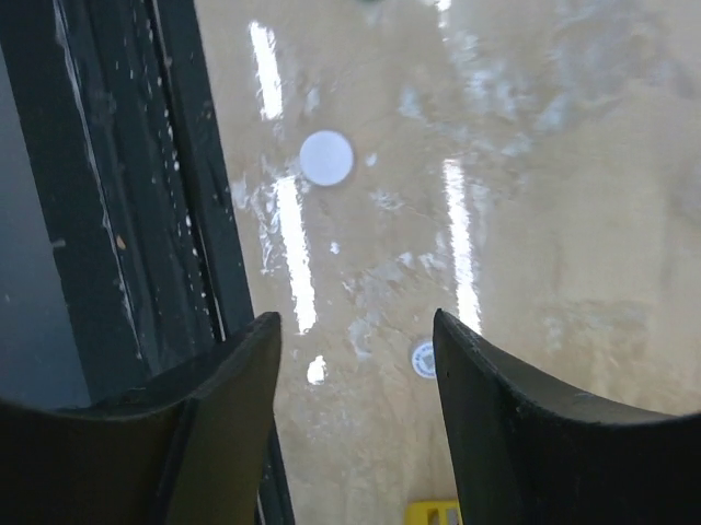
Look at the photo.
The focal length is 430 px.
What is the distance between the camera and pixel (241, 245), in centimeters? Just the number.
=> 33.0
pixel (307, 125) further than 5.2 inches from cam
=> yes
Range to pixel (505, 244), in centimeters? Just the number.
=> 31.8
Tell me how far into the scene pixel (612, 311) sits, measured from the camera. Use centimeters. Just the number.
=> 32.1
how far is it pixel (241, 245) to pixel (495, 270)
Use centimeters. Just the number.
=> 19.3
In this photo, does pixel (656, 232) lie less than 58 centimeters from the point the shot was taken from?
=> yes
